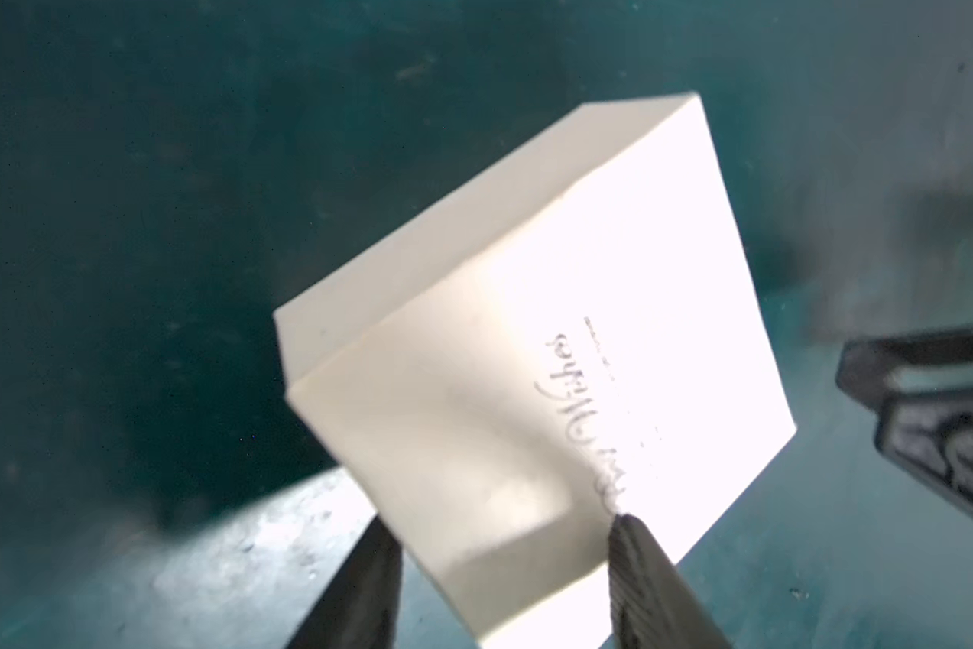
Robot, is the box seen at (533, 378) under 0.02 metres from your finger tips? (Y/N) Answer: N
